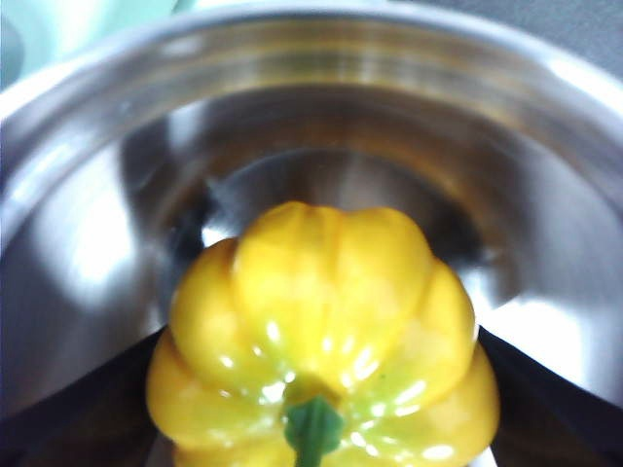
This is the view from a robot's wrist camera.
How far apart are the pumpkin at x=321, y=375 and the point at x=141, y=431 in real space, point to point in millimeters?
51 millimetres.
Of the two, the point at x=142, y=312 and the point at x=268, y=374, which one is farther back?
The point at x=142, y=312.
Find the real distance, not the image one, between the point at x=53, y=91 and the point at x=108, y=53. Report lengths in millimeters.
21 millimetres.
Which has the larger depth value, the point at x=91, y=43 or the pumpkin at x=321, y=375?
The point at x=91, y=43.
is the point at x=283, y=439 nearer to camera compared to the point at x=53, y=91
Yes.
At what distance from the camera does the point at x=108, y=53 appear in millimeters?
128 millimetres.
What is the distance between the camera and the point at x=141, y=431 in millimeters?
101 millimetres.
